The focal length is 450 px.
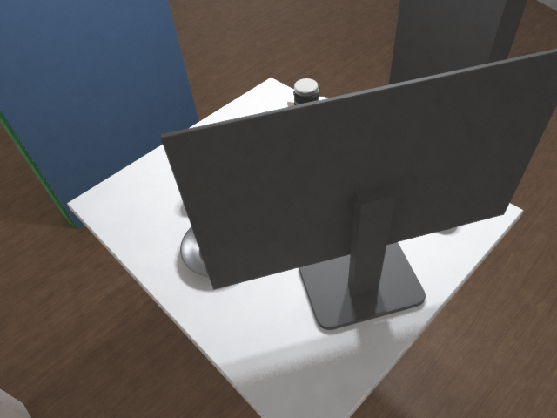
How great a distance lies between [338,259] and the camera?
0.939 metres

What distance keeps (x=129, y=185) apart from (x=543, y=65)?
91.6 centimetres

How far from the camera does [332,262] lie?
0.936 meters

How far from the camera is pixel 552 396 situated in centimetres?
159.9

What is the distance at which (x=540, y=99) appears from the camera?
2.127 ft

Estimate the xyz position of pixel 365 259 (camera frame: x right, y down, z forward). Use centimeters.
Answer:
(15.5, 9.0, 79.9)

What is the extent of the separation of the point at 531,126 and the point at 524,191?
1743 mm

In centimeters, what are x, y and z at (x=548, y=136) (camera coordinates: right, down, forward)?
(147.3, -39.6, 246.2)

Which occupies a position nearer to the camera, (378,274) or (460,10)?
(378,274)

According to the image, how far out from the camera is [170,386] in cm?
172.0

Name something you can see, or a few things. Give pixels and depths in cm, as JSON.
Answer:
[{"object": "monitor", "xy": [351, 178], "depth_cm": 67.0}]

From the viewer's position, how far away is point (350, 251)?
0.815m

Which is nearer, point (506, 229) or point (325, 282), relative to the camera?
point (325, 282)

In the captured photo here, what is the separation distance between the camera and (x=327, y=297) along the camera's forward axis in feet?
2.901

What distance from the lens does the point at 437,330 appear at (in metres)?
1.789

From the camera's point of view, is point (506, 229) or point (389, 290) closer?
point (389, 290)

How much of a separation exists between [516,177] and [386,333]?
0.359m

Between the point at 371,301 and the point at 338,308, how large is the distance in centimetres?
6.6
